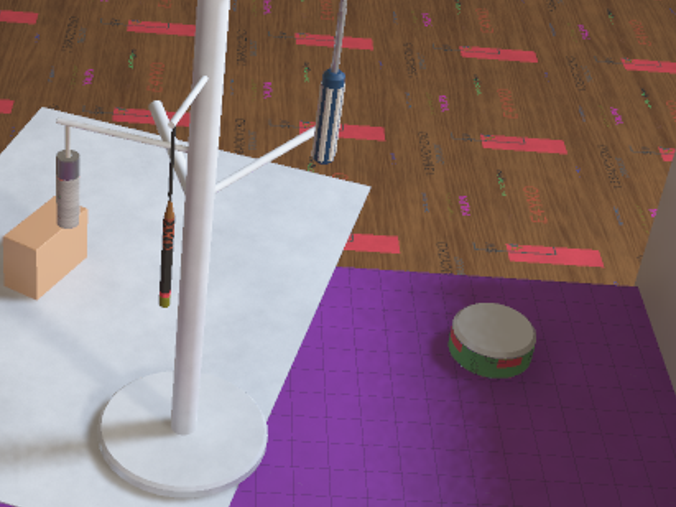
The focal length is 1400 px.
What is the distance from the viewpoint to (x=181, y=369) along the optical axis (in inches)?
48.06

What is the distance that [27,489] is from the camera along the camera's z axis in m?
1.212

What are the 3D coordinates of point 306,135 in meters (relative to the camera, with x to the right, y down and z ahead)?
(-0.027, -0.100, 1.180)

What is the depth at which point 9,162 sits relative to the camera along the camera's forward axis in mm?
1601

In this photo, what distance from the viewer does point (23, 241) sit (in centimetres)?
138.3

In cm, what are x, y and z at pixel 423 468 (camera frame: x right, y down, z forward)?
(7.8, 19.7, 129.3)

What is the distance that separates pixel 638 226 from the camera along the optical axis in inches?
111.33

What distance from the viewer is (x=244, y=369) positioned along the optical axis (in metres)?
1.368

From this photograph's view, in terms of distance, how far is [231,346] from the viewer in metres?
1.392

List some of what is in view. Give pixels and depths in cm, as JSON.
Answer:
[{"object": "can", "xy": [492, 341], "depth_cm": 139.4}, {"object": "battery", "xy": [68, 190], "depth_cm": 109.3}, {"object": "screwdriver", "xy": [331, 99], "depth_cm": 100.1}]

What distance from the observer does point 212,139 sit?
1.079 m
